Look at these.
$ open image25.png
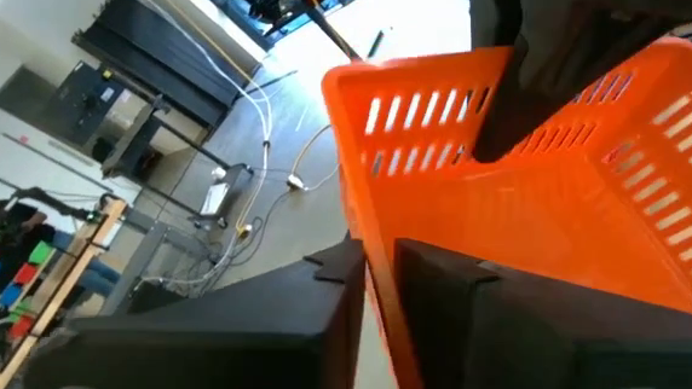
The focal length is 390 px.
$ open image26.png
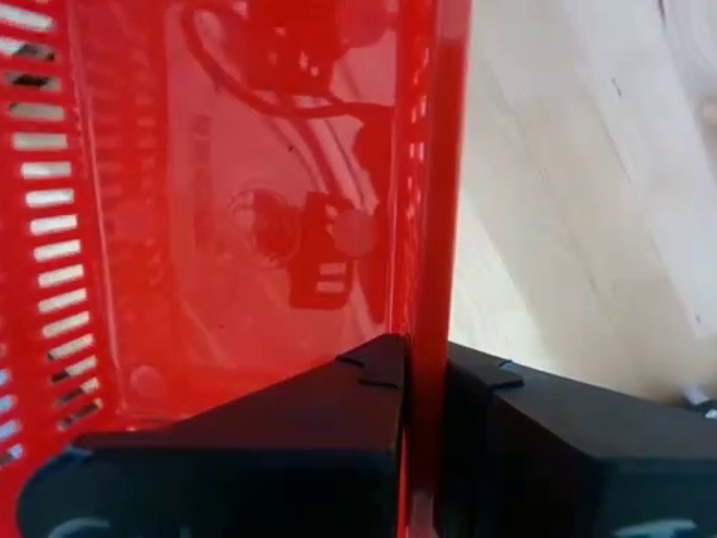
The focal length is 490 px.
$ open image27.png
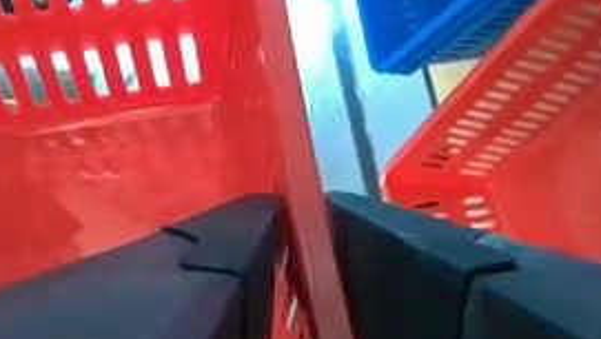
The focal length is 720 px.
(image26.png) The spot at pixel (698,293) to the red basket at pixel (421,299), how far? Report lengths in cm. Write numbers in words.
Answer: thirty-five centimetres
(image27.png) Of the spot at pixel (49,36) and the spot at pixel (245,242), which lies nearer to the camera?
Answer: the spot at pixel (245,242)
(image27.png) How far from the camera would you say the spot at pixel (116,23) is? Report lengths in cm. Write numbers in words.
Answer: seventeen centimetres
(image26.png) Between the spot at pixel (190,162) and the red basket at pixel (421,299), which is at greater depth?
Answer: the spot at pixel (190,162)
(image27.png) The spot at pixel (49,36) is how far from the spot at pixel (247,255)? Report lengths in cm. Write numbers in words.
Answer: twelve centimetres
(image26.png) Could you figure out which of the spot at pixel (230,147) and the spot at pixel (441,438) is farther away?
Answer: the spot at pixel (230,147)
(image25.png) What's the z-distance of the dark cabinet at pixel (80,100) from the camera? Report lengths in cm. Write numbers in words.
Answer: two hundred fifty-seven centimetres
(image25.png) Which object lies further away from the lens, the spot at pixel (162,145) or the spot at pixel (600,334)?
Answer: the spot at pixel (162,145)
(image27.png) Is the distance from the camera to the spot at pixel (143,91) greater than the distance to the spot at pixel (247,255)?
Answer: yes
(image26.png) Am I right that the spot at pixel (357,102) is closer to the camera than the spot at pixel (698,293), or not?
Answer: yes
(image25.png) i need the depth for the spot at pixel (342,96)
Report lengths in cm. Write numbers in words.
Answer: thirteen centimetres
